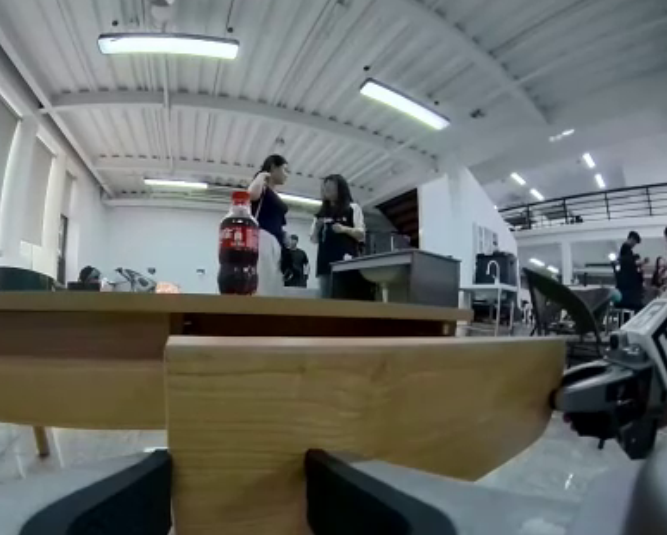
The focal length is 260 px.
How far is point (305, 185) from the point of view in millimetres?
5292

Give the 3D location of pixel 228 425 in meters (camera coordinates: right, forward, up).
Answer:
(-0.037, 0.079, -0.059)

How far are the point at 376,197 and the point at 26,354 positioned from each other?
5821 mm

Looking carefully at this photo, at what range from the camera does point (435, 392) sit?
130mm

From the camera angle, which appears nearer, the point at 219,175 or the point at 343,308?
the point at 343,308

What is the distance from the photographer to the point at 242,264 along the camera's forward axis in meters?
0.352

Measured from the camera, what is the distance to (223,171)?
4368 mm

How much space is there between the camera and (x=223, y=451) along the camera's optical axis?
7.7 centimetres

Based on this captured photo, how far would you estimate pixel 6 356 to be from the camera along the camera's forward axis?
0.102m

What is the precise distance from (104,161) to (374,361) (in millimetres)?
5276

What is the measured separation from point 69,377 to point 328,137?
171.66 inches

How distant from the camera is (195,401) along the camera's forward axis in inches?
2.97

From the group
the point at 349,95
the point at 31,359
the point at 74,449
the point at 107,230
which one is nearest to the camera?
the point at 31,359

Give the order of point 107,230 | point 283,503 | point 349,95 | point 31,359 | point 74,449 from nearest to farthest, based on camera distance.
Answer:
1. point 283,503
2. point 31,359
3. point 74,449
4. point 349,95
5. point 107,230

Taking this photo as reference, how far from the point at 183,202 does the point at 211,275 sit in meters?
1.620

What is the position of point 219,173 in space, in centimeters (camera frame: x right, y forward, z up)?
(-190.6, 434.3, 175.4)

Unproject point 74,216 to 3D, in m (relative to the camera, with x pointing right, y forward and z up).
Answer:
(-4.039, 2.957, 1.112)

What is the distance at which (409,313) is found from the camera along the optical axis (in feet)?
0.938

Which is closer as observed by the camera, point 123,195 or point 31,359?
point 31,359

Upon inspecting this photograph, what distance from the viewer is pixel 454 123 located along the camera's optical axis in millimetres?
3524

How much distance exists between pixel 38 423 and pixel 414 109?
3518 millimetres

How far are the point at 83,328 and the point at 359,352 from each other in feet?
0.708

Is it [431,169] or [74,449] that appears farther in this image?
[431,169]
